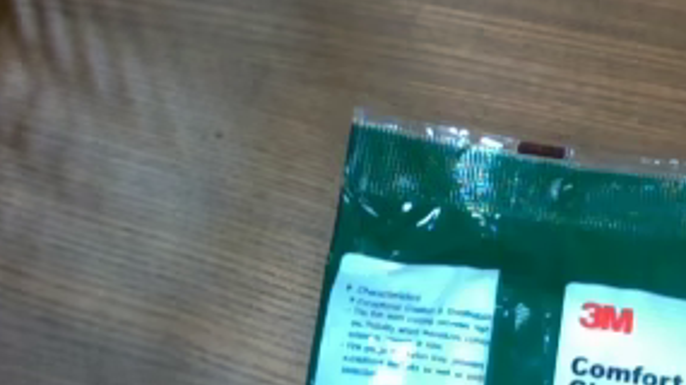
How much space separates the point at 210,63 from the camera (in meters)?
0.282

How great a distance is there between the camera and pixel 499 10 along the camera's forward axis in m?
0.266

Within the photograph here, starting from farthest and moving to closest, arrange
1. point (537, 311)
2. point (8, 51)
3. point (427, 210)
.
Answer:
point (8, 51) > point (427, 210) > point (537, 311)

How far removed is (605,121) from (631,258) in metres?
0.049

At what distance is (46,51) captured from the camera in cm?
29.5

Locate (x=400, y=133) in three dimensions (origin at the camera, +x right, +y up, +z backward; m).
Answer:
(0.020, 0.019, -0.261)

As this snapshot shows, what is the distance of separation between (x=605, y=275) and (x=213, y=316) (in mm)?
125

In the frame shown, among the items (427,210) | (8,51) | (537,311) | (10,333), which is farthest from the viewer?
(8,51)

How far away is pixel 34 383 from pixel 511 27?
194mm

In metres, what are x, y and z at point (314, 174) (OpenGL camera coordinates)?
(-0.008, 0.006, -0.265)

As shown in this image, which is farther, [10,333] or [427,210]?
[10,333]

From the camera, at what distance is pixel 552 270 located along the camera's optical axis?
231 mm

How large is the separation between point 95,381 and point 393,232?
0.107m

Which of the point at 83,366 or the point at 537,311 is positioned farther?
the point at 83,366

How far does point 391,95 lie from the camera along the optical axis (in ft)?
0.873

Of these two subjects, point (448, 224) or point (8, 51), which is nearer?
point (448, 224)

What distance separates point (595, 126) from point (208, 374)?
14.8 centimetres

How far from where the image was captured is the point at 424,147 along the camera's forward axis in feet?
0.845

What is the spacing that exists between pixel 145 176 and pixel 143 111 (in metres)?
0.023

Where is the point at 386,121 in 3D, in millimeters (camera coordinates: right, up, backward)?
(15, 23, -264)

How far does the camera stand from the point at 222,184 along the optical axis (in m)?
0.270

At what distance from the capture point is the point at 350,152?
26.4 cm

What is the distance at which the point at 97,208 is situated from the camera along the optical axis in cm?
27.7
